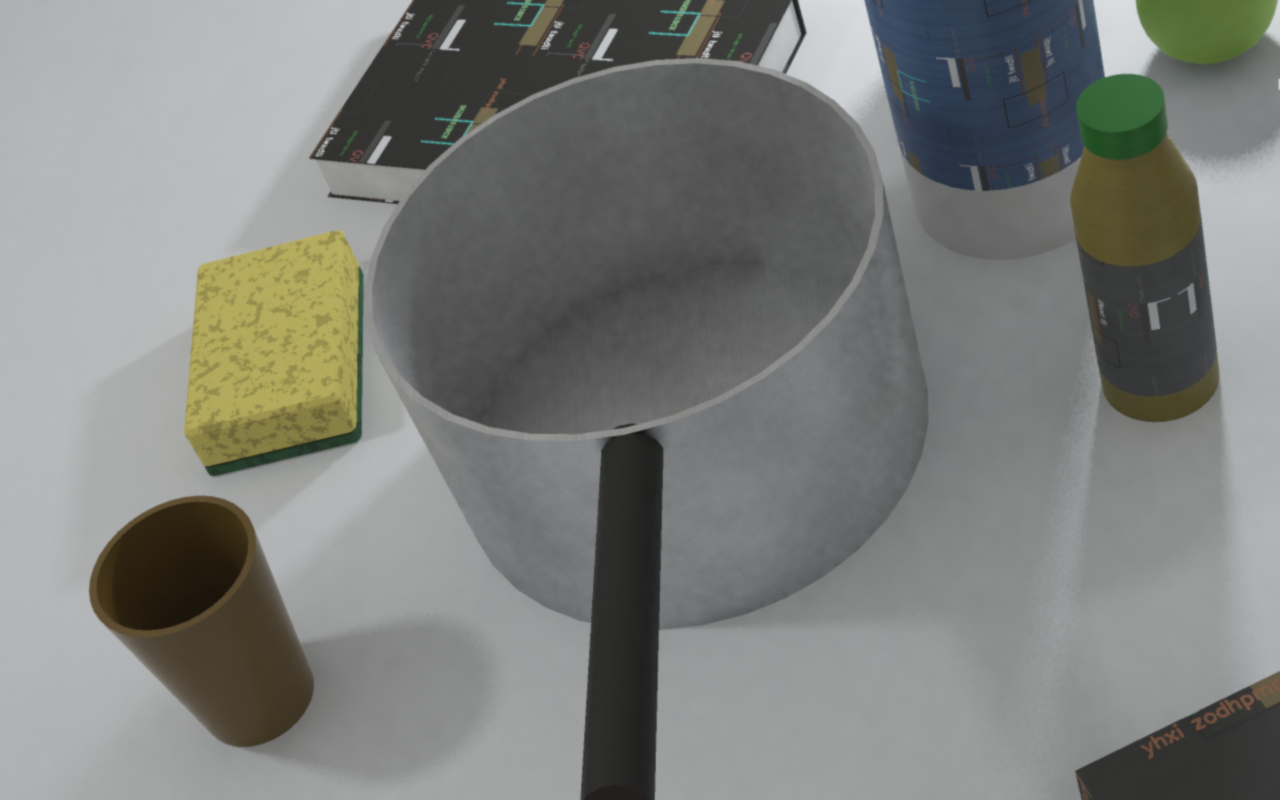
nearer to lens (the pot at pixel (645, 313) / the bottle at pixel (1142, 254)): The bottle.
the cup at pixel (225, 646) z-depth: 84.9 centimeters.
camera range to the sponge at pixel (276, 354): 100.4 centimeters.
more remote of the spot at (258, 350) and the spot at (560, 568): The spot at (258, 350).
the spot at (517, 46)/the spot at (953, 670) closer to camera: The spot at (953, 670).
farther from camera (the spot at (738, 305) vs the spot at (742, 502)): The spot at (738, 305).
